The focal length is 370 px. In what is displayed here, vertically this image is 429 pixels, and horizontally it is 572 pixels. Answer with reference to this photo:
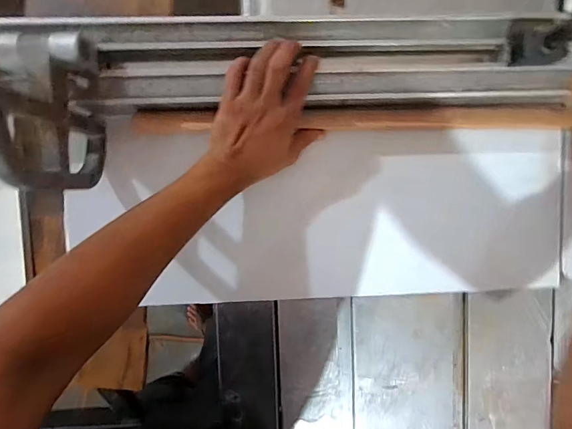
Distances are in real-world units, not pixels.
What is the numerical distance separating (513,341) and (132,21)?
583mm

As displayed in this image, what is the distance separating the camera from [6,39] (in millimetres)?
345

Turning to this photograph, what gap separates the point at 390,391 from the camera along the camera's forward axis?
1.581 feet

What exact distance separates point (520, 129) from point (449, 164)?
96 millimetres

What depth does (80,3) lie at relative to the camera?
0.478 metres

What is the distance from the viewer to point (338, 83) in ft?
1.314

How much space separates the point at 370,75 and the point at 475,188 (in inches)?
7.89

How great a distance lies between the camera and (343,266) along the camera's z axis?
1.544 ft

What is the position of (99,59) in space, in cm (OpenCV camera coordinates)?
(-18.7, -15.6, 38.1)

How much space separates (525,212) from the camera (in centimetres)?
47.4

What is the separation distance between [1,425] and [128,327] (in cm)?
29.7

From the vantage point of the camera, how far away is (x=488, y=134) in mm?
456

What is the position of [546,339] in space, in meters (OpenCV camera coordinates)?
(0.341, 0.163, 0.481)

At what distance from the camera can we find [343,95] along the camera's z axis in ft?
1.344

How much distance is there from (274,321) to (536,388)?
35.3 centimetres

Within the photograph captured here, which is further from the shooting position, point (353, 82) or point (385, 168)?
point (385, 168)

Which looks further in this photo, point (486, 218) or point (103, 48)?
point (486, 218)

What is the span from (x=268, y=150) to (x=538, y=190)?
34.9cm

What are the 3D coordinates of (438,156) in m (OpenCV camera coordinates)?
(0.189, -0.071, 0.459)

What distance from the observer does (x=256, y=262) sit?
0.469 m

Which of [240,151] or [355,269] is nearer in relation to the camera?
[240,151]
